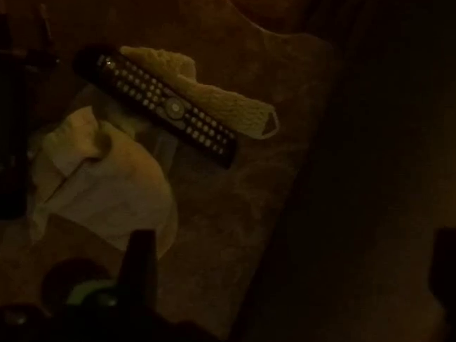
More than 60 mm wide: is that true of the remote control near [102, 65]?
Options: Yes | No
No
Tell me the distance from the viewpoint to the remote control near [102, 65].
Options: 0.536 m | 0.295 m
0.536 m
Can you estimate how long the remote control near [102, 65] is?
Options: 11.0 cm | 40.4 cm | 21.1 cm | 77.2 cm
21.1 cm
